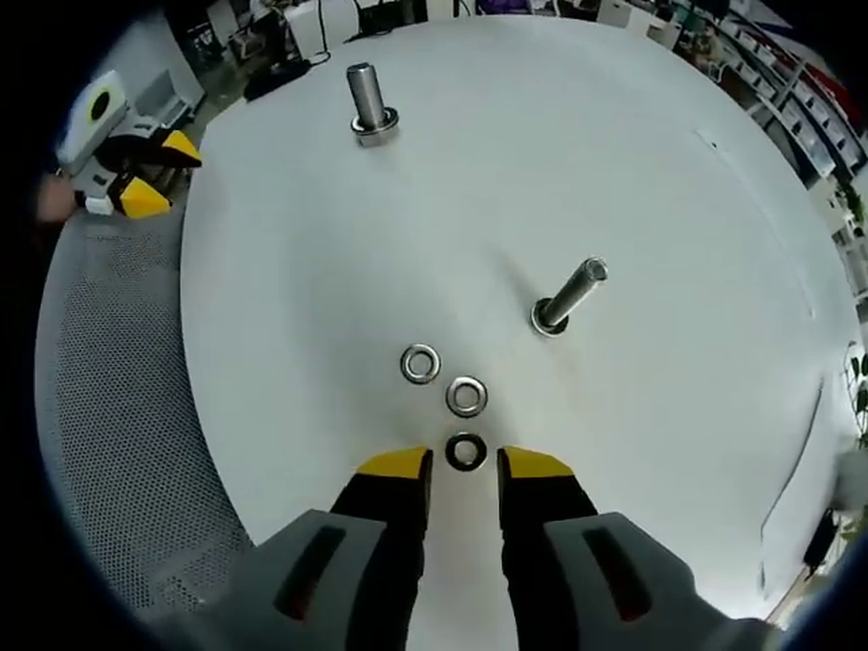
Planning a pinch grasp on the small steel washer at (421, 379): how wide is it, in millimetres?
Looks like 19 mm.
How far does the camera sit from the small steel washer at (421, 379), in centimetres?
The depth is 14 cm.
